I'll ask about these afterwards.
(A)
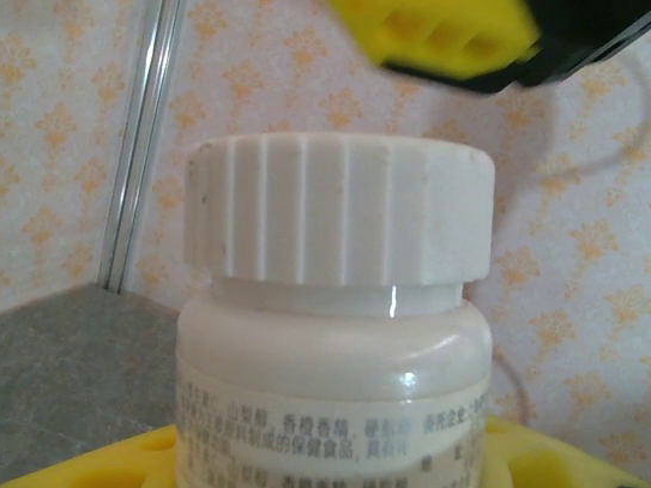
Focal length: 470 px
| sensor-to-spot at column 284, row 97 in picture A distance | 25.2 inches |
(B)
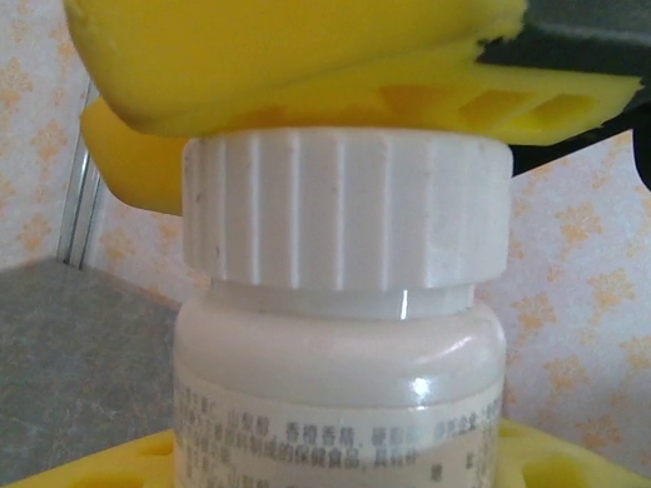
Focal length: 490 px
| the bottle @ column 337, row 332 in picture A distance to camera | 2.2 inches |
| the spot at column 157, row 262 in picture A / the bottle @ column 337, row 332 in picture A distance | 28.0 inches |
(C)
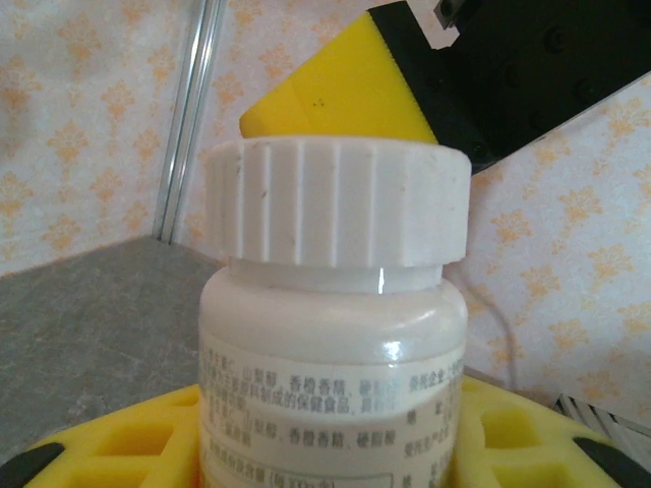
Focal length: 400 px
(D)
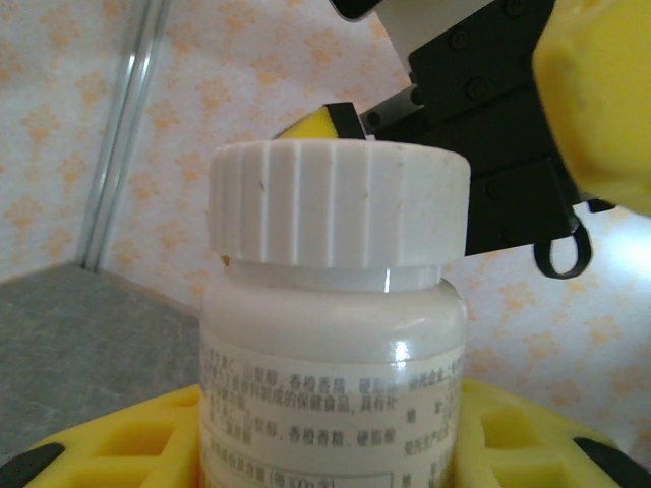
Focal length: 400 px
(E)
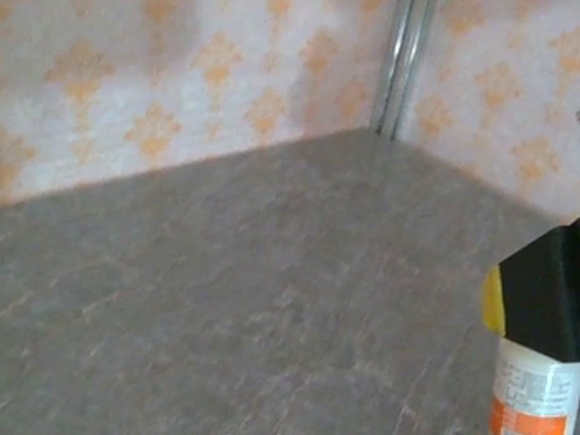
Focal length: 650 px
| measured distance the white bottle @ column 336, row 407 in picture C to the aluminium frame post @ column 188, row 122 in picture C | 27.5 inches |
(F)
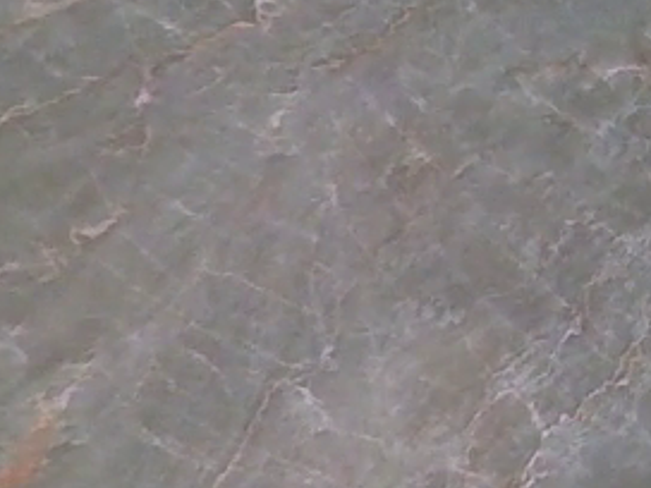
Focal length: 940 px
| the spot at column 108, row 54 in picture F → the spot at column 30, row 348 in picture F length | 3.6 inches |
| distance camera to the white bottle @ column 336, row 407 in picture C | 1.8 inches |
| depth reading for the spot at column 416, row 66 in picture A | 5.0 inches |
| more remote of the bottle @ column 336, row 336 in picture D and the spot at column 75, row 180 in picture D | the spot at column 75, row 180 in picture D |
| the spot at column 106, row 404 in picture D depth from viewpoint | 16.4 inches |
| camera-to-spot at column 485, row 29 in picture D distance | 4.5 inches |
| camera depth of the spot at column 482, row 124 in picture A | 23.3 inches |
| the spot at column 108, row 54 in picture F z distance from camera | 10.9 inches |
